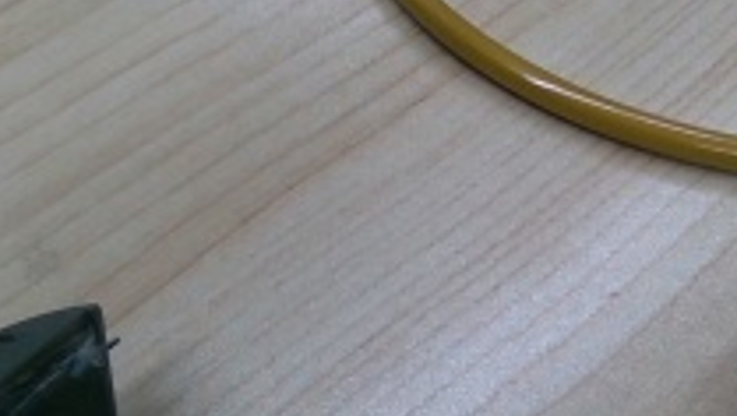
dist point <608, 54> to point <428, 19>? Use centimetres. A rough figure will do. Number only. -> 3
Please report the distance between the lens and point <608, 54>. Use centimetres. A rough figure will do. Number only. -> 13
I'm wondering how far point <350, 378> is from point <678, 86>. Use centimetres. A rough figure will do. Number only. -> 7
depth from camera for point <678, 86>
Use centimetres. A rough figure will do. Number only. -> 12
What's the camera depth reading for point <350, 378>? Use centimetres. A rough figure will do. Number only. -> 10
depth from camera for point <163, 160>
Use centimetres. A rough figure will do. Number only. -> 12
